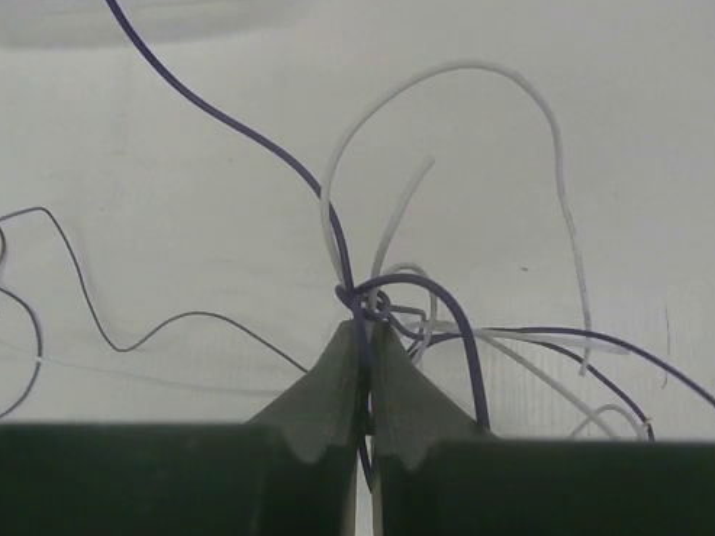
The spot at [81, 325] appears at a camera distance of 40 cm.
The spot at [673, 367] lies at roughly 35 cm from the camera.
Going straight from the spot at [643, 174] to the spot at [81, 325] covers 40 cm.
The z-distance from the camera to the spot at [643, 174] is 38 cm.
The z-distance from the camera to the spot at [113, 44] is 44 cm.
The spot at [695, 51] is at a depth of 39 cm.
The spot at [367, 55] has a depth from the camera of 42 cm.
